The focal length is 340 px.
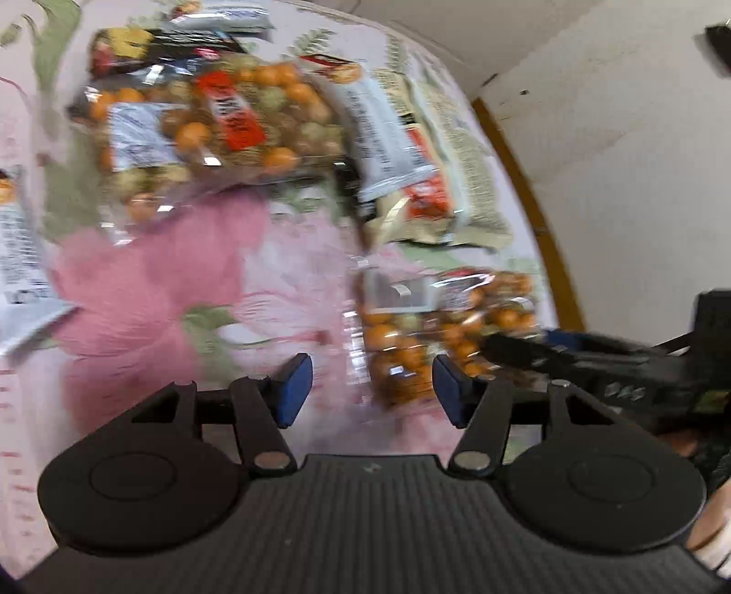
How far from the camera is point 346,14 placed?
0.332 metres

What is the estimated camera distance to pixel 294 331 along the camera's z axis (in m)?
0.164

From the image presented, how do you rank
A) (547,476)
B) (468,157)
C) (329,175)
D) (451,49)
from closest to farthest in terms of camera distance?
(547,476) → (329,175) → (468,157) → (451,49)

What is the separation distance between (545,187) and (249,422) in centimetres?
157.7

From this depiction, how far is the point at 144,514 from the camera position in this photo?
0.129ft

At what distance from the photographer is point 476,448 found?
0.065 m

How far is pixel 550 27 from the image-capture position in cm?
107.2

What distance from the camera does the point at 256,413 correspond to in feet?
0.259

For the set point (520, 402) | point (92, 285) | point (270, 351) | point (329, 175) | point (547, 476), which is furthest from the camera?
point (329, 175)

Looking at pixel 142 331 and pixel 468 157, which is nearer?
pixel 142 331

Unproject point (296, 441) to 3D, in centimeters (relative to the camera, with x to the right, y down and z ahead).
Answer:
(-3.3, 7.2, 14.4)

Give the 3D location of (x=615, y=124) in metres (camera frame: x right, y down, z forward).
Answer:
(1.014, -0.659, 1.019)

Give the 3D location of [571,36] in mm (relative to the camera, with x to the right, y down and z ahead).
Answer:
(935, -1139, 1047)

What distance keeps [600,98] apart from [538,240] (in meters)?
0.724

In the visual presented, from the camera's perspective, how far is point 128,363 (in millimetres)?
112

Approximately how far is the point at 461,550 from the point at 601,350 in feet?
0.774

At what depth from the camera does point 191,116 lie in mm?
134

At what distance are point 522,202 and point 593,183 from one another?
0.359m

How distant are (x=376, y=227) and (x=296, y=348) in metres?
0.080

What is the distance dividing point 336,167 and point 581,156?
1.426m

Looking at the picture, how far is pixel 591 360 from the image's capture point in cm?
15.3

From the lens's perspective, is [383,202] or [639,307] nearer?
[383,202]
